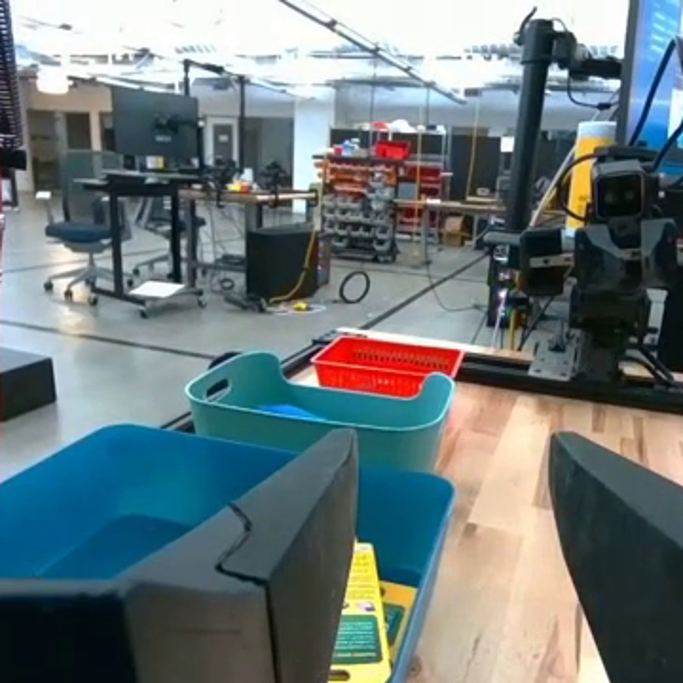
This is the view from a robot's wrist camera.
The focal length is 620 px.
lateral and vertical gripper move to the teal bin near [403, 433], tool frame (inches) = 0.3 to the left, then 5.6 down
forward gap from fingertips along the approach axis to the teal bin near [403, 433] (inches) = 11.0
